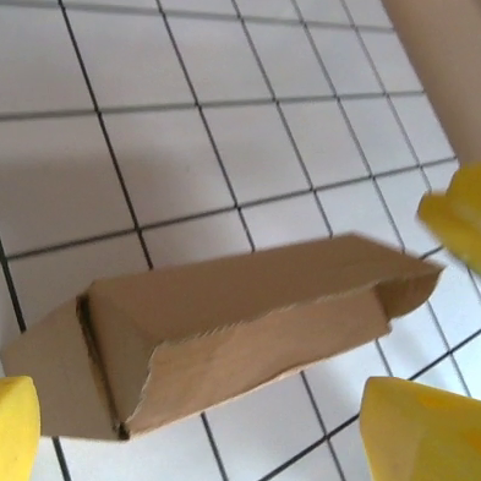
For the fingers to line up with the brown cardboard paper box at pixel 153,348, the hand should shift 12 millimetres to the left.
Counting only the direction the gripper points, the brown cardboard paper box is ahead of the jaw tips by 37 millimetres.
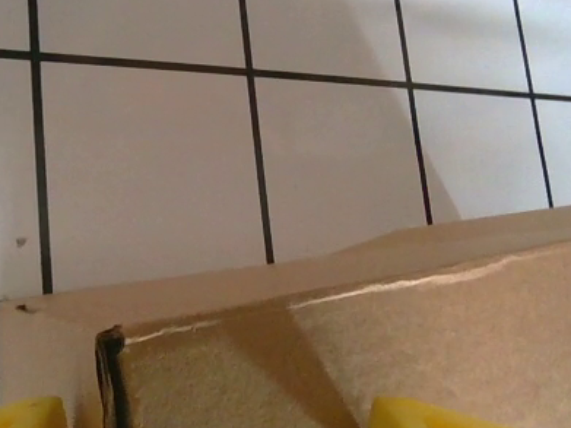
For the fingers to line up with the brown cardboard paper box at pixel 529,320, the hand should shift 62 millimetres to the right.
Counting only the direction the gripper points, the brown cardboard paper box is ahead of the jaw tips by 23 millimetres.
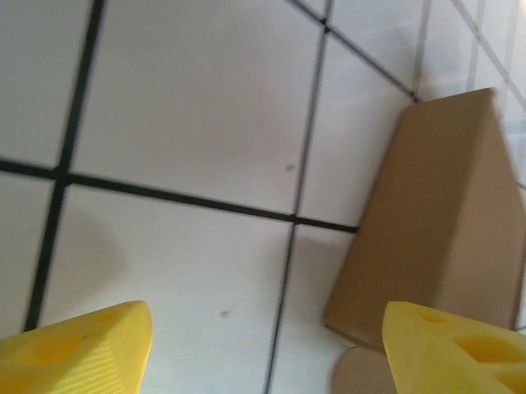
For the fingers to line up with the brown cardboard paper box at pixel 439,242, the hand should shift 85 millimetres to the right.
Counting only the direction the gripper points, the brown cardboard paper box is ahead of the jaw tips by 64 millimetres.
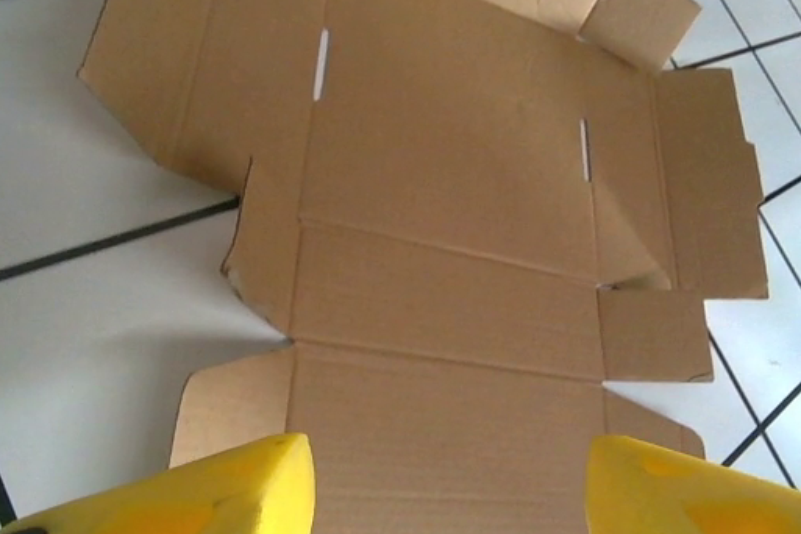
For the fingers to line up with the brown cardboard paper box at pixel 430,88, the hand should shift 7 millimetres to the left.
Counting only the direction the gripper points, the brown cardboard paper box at pixel 430,88 is ahead of the jaw tips by 229 millimetres.
